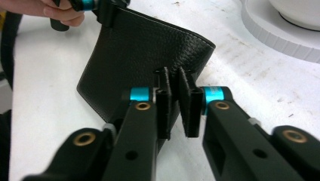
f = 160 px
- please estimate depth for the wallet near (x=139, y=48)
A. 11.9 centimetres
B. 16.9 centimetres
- A. 11.9 centimetres
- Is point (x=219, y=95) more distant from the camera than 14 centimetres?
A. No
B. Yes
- A. No
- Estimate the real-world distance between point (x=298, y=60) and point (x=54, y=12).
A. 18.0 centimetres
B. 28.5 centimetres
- B. 28.5 centimetres
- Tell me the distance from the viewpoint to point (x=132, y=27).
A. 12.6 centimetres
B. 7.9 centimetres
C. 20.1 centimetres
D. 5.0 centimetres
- A. 12.6 centimetres
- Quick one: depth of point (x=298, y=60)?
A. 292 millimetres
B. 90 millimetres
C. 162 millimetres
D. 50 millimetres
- C. 162 millimetres
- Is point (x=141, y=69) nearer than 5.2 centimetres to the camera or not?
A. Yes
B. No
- B. No
